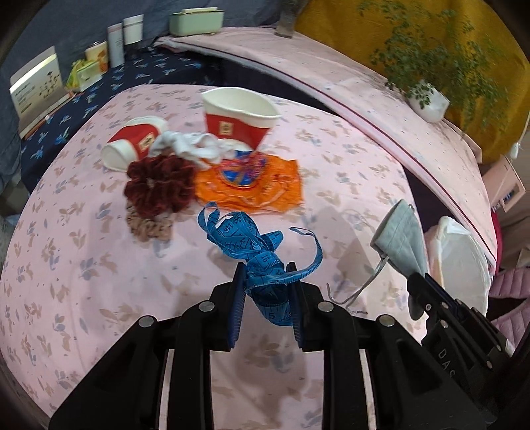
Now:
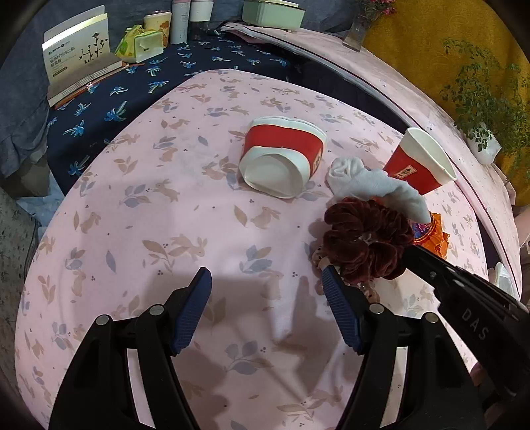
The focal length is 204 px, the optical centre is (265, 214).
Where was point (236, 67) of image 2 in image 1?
[150, 80]
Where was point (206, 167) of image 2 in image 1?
[95, 163]
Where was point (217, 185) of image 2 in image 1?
[97, 172]
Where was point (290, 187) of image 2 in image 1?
[125, 163]
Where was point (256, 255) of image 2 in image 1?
[104, 208]
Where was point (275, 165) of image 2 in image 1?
[111, 151]
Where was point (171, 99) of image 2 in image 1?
[92, 120]
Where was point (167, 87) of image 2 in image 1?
[94, 111]
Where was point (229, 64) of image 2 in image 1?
[146, 79]
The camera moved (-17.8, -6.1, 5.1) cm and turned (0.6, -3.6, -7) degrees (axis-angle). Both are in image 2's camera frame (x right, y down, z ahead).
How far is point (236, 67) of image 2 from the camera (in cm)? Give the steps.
In image 1: (150, 80)
Lens distortion: too large to triangulate
Estimated depth ≈ 38.3 cm
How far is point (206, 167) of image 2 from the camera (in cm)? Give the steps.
In image 1: (95, 163)
Lens distortion: too large to triangulate
Estimated depth ≈ 19.1 cm
